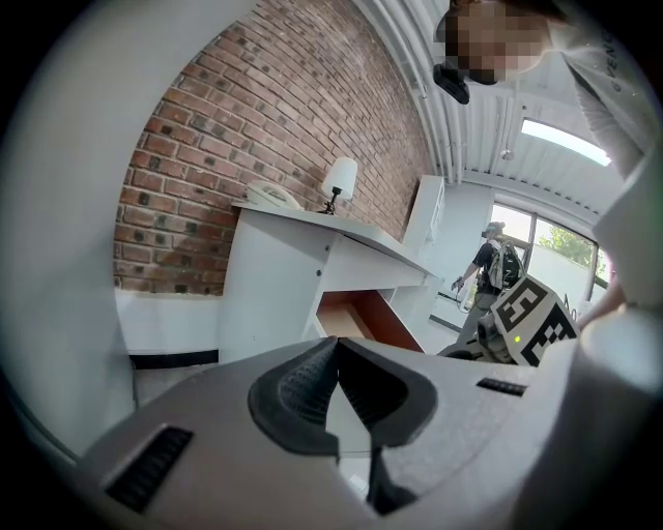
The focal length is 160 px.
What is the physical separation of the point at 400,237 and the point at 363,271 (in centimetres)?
176.9

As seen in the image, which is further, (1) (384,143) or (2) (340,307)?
(1) (384,143)

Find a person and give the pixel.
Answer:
[496,269]

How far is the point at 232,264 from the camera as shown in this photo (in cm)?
44.5

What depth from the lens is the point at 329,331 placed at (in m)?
0.342

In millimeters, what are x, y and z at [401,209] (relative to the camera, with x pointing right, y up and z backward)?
(754, 601, -1581)

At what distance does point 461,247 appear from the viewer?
2.217 metres

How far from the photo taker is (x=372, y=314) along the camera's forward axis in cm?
44.8

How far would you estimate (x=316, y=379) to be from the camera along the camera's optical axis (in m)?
0.075

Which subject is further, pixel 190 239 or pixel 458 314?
pixel 458 314

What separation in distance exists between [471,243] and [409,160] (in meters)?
1.869

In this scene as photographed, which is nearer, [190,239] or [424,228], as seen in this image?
[190,239]

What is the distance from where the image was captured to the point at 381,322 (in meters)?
0.425

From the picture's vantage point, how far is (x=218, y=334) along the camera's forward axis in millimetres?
567

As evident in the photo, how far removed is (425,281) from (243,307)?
869 millimetres

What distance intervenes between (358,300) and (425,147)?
90.71 inches

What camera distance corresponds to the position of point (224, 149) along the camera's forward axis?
1.332ft

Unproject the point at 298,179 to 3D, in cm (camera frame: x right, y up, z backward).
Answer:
(-15.6, 39.3, -66.2)
